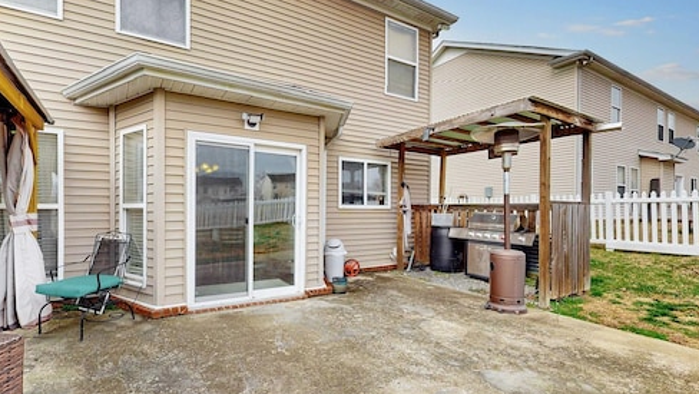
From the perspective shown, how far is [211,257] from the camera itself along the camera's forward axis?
445cm

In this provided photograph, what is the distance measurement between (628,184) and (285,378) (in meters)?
15.2

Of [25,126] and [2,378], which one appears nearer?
[2,378]

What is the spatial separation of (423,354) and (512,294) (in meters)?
1.97

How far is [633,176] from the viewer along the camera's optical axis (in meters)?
14.5

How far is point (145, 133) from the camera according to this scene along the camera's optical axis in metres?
4.29

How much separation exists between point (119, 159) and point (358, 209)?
4.18 meters

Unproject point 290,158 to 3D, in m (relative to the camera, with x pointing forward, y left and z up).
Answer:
(5.21, 0.84, 0.53)

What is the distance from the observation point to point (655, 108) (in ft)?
51.8

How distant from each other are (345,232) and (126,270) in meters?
3.79

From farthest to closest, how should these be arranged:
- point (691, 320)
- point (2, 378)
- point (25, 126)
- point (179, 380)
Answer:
point (691, 320), point (25, 126), point (179, 380), point (2, 378)

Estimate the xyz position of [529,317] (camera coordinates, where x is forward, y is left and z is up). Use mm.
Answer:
(4625, -2098, -1429)

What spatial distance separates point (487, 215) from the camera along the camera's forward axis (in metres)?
6.91

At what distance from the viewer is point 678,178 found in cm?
1770

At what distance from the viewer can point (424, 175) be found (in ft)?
28.2

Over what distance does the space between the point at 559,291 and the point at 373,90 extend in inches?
192

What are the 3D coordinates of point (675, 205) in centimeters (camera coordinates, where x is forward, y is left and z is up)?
(816, -646, -19)

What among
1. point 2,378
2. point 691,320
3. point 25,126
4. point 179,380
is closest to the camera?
point 2,378

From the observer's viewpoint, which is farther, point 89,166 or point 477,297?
point 477,297

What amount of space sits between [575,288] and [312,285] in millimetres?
3707

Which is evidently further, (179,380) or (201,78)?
(201,78)

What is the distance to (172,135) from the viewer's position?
4.19 m

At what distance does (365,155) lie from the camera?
7590 millimetres
